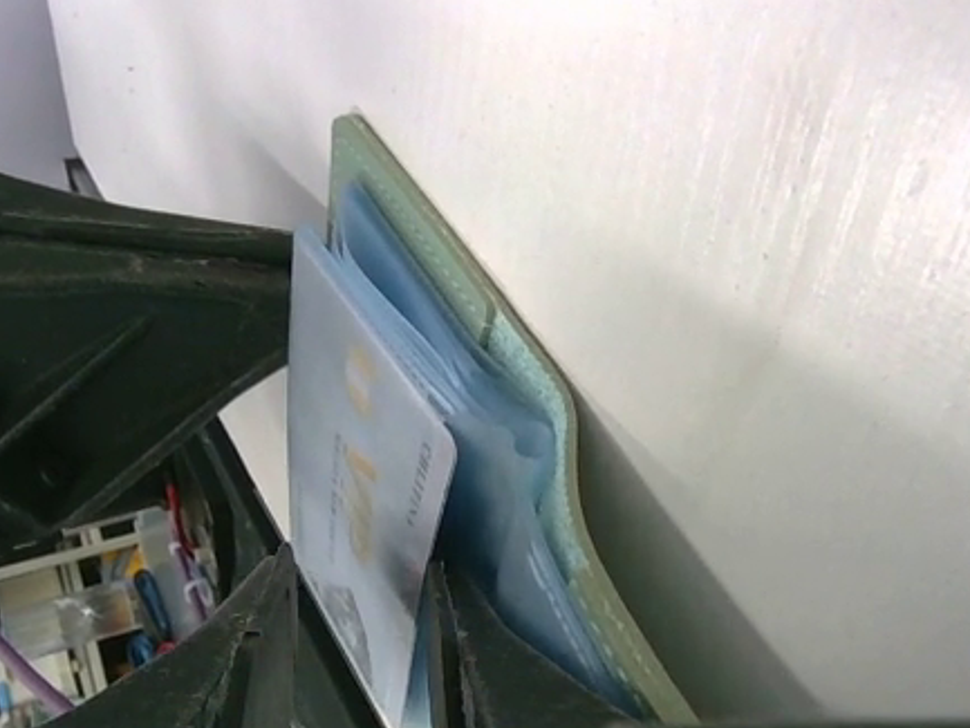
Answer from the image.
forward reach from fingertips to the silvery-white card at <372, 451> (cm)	1.4
